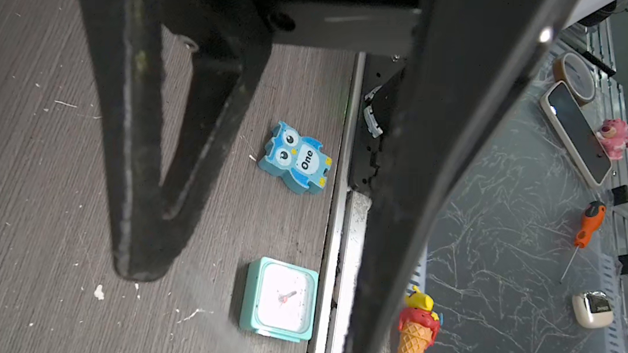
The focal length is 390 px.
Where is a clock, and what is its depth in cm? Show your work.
Pixel: (280, 292)
Edges: (244, 293), (315, 305)
Size in the image = sqrt((315 - 244)^2 + (305 - 293)^2) = 72 px
Physical size ≈ 6.7 cm
Depth = focal length * physical size / size in the image = 390 * 6.7 / 72 = 36.3 cm
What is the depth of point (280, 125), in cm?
39.8
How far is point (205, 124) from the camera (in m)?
0.097
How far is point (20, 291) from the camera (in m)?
0.290
